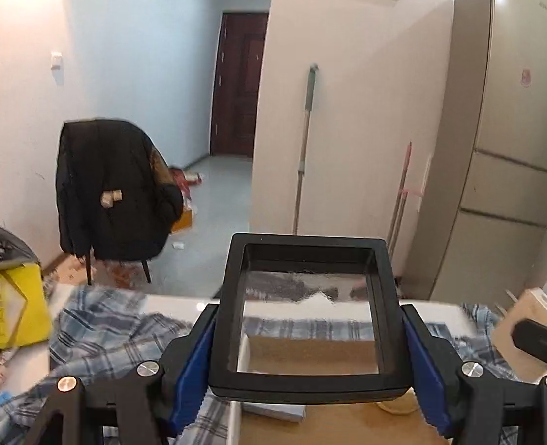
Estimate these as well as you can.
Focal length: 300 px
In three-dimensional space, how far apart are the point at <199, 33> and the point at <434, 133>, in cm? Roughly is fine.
313 centimeters
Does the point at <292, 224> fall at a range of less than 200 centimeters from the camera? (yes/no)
Yes
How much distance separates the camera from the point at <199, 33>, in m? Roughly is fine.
3.14 meters
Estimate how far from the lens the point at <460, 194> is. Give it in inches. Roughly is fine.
41 inches
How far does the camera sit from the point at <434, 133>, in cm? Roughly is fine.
138 centimeters
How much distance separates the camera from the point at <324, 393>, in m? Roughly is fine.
0.09 meters
